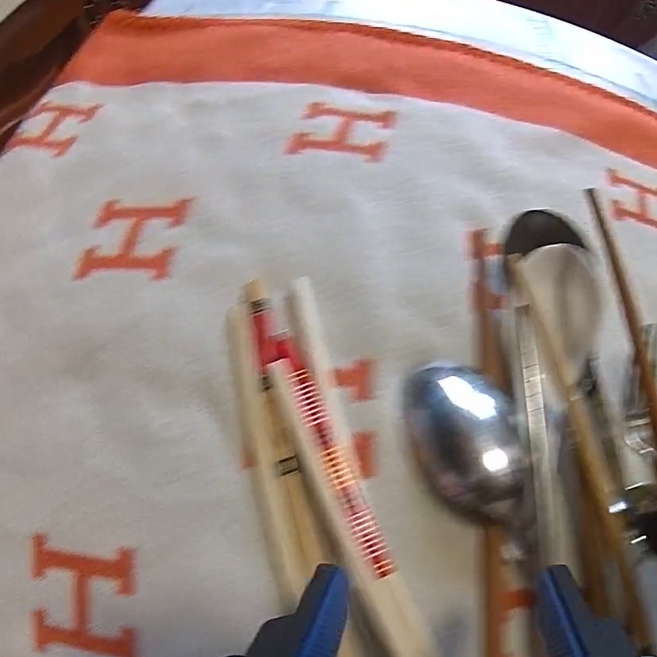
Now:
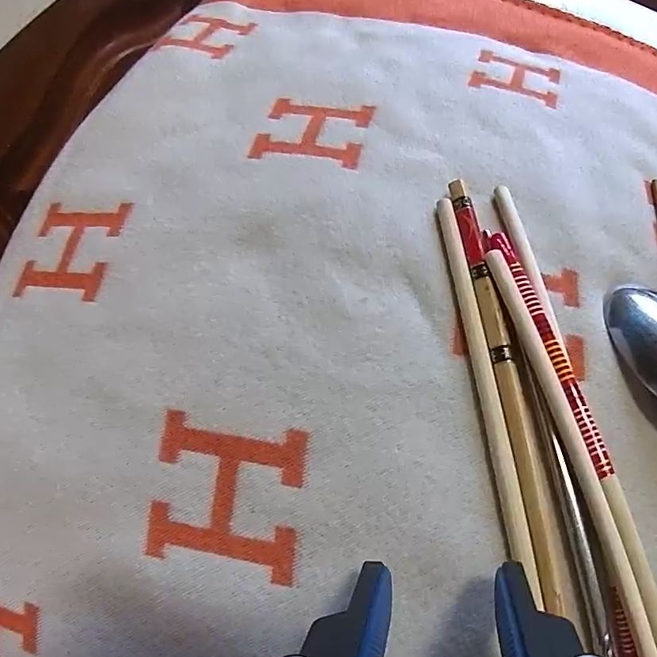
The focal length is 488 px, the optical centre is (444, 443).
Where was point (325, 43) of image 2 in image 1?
[158, 123]
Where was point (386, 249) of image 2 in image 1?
[187, 367]
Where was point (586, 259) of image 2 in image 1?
[384, 342]
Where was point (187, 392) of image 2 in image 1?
[43, 518]
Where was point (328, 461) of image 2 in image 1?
[151, 573]
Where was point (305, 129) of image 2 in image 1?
[126, 237]
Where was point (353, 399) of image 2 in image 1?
[164, 518]
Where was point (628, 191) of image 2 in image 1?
[444, 250]
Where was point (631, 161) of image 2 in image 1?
[456, 211]
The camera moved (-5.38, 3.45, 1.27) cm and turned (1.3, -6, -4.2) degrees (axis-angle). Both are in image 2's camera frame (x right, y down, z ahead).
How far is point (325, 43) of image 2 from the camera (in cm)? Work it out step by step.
Match in image 1: (158, 123)
Lens distortion: too large to triangulate
Depth: about 17.8 cm
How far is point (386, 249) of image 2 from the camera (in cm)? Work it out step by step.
Match in image 1: (187, 367)
Lens distortion: too large to triangulate
Depth: about 15.2 cm
